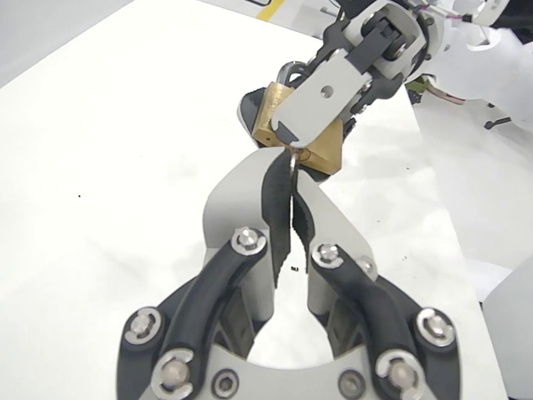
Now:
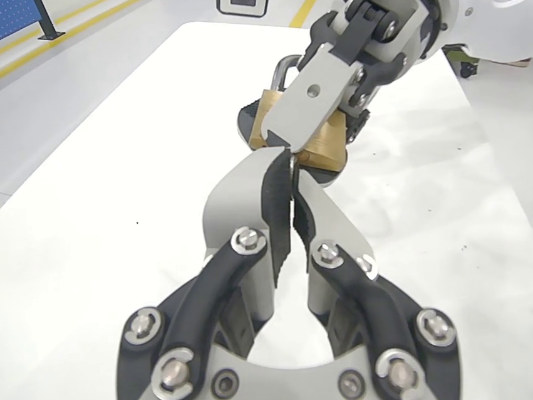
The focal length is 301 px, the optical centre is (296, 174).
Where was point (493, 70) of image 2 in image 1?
[434, 102]
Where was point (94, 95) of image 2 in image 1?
[26, 45]
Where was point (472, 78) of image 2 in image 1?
[416, 106]
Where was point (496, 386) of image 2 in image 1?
hidden
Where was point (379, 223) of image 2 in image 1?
hidden
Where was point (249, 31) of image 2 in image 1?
[222, 14]
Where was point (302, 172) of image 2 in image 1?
moved
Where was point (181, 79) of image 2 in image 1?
[144, 48]
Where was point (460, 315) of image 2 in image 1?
hidden
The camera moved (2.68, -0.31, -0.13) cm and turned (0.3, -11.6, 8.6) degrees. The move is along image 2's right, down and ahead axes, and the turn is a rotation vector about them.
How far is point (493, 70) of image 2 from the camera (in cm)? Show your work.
Same point in image 1: (434, 102)
Lens distortion: too large to triangulate
Depth ≈ 196.7 cm
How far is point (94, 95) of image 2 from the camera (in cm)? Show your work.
Same point in image 1: (26, 45)
Lens distortion: too large to triangulate
Depth ≈ 162.3 cm
